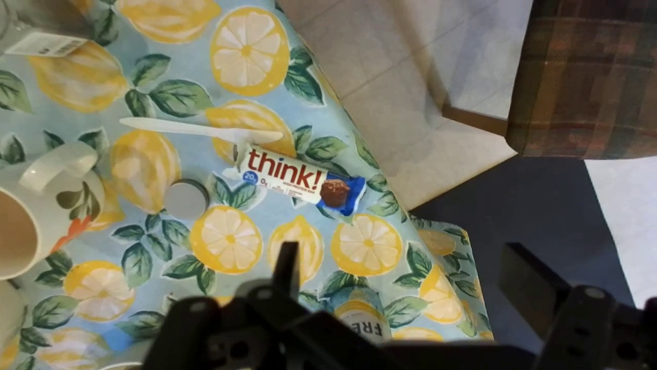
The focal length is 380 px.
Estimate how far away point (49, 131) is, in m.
0.360
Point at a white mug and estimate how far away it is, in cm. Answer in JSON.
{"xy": [51, 188], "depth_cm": 29.9}
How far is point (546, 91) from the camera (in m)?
0.672
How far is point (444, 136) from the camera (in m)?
1.164
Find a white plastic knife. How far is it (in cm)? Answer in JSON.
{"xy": [236, 135], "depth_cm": 37.1}
